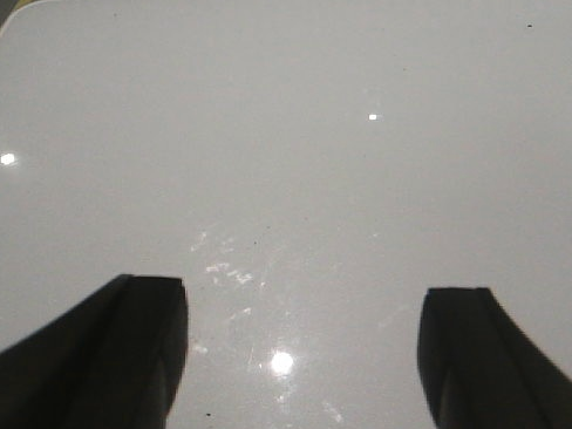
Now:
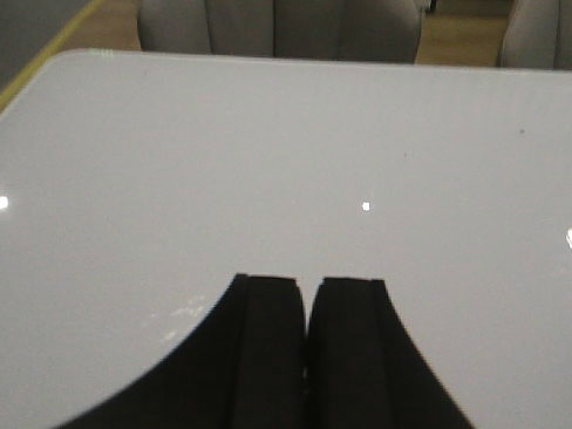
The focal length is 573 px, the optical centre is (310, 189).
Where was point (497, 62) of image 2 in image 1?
out of view
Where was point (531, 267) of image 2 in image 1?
[548, 170]
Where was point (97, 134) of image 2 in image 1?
[77, 86]
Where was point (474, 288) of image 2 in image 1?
[489, 200]
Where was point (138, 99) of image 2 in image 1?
[115, 42]
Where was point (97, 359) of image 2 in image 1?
hidden
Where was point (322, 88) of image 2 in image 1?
[309, 5]
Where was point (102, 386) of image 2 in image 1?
hidden
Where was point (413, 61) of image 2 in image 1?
out of view
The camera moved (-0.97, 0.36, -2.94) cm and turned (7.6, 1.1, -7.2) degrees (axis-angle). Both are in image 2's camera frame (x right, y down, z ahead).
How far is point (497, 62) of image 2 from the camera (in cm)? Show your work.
Match in image 1: out of view, so can't triangulate
Depth by eye ≈ 94.8 cm
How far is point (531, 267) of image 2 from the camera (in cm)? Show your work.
Match in image 1: (548, 170)
Lens distortion: small
Corrected for the turn = (548, 170) rotated by (-7.6, -1.1, 7.2) degrees = (533, 275)
Parallax in y = 275 − 267 = 8 px, too small to triangulate
Depth by eye ≈ 50.9 cm
